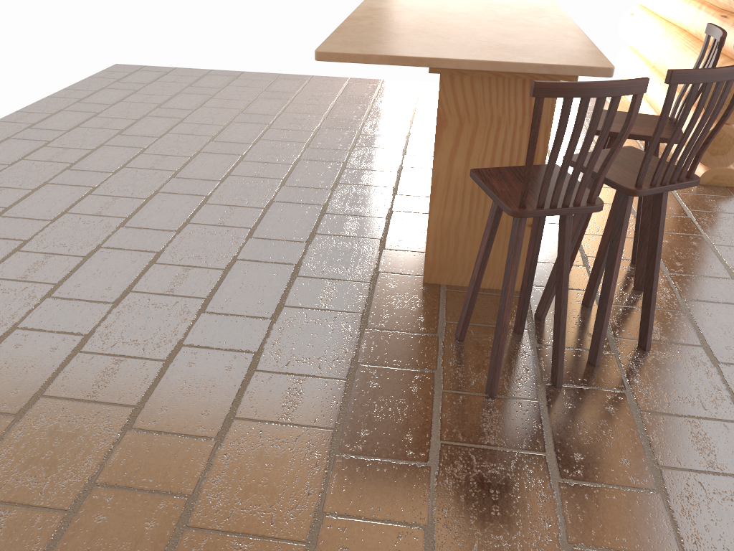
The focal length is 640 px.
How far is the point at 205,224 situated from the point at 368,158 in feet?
5.30

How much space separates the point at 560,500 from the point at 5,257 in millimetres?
3165

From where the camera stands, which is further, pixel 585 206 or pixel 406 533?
pixel 585 206

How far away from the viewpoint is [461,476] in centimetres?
231

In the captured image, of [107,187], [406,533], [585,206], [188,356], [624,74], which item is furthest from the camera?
[624,74]

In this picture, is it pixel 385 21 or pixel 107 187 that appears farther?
pixel 107 187

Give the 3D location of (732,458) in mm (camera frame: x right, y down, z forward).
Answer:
(1396, 696, 2425)

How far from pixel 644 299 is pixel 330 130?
137 inches

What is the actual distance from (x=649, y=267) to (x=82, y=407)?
2489 millimetres

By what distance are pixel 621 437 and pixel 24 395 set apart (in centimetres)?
242

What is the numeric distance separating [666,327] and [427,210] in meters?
1.70

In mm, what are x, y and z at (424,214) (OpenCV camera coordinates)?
(382, -402, 4214)

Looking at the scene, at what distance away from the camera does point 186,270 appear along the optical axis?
11.5ft

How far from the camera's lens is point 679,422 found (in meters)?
2.58

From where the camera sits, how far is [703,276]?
3.61 meters

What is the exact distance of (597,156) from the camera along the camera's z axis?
219 cm

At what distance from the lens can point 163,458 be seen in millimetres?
2349

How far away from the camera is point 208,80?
7050mm

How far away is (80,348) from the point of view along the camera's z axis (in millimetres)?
2897

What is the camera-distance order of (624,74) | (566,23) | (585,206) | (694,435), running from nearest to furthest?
(585,206), (694,435), (566,23), (624,74)

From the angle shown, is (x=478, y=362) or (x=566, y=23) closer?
(x=478, y=362)

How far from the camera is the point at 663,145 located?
5562 millimetres

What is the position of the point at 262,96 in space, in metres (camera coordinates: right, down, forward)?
(-1.08, -1.85, 6.56)
